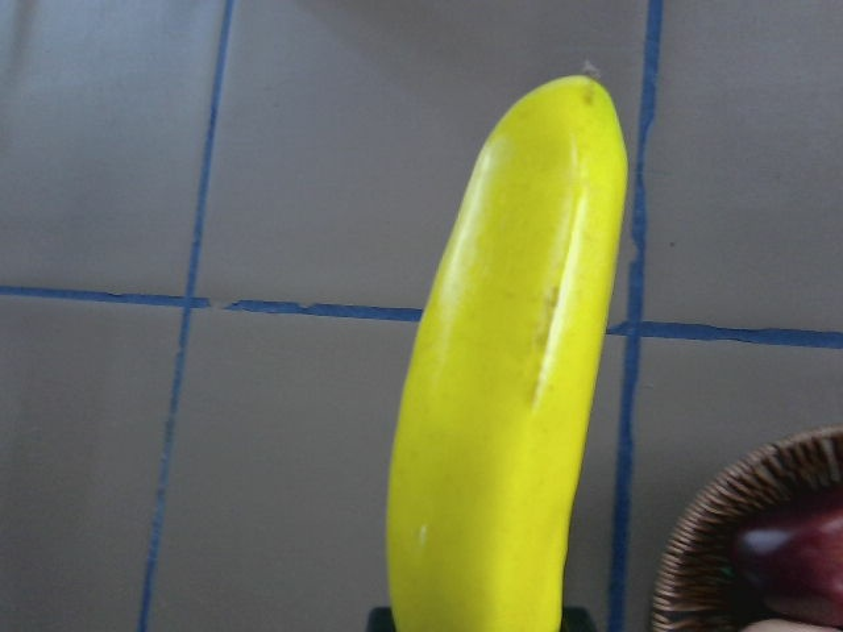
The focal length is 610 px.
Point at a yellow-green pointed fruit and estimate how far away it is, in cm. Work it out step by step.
Pixel: (498, 389)
Endpoints: (417, 342), (595, 370)
Size in the image = sqrt((595 - 417)^2 + (370 - 342)^2) = 180 px
True size ≈ 3.7 cm
Depth = focal length * true size / size in the image = 610 * 3.7 / 180 = 12.5 cm
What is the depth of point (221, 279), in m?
0.557
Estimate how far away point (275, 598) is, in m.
0.488
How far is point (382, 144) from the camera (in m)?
0.507
